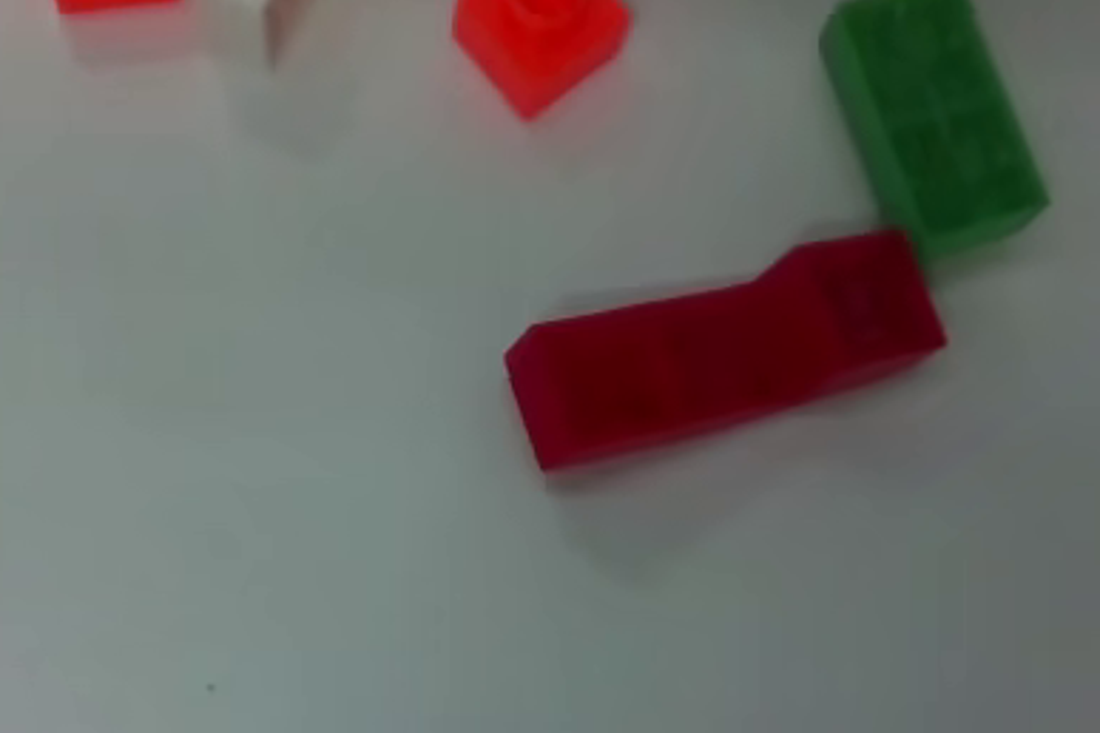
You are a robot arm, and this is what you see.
Measure longest side of the dark red block seen at <629, 379>.
A: 0.098 meters B: 0.048 meters

B

Let me know whether the dark red block seen at <629, 379> exceeds 0.035 meters in width.
A: Yes B: No

B

